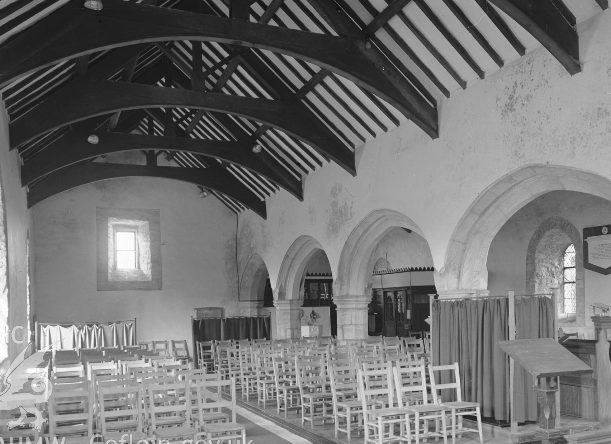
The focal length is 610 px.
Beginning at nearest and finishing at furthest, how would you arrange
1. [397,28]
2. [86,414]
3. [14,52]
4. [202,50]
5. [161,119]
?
[86,414] → [14,52] → [397,28] → [202,50] → [161,119]

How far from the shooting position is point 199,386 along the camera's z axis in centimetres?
595

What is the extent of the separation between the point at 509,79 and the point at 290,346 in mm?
6217

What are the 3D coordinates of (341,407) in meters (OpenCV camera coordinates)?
(0.49, 2.47, 8.18)

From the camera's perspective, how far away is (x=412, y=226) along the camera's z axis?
1096cm

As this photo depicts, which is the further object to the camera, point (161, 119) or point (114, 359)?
point (161, 119)

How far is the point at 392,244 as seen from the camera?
1755cm

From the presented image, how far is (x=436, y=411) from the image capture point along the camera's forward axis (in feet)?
22.4

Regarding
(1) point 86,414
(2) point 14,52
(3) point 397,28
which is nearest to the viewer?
(1) point 86,414

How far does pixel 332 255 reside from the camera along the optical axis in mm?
13147

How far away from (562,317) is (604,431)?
9372mm

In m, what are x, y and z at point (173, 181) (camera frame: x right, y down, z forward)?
(-3.99, -1.23, 18.33)

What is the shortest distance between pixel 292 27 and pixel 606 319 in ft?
24.1

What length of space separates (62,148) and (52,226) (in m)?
5.12

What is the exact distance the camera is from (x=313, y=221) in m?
14.0

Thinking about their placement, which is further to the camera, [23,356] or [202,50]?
[202,50]

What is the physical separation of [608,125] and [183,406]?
534 cm

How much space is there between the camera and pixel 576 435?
177 inches

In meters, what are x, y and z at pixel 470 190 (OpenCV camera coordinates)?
(2.39, -0.45, 8.83)

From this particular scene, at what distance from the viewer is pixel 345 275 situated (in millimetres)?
12888

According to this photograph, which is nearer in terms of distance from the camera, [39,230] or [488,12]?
[488,12]

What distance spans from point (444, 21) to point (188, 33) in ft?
11.2

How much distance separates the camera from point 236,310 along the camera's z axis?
18624 mm
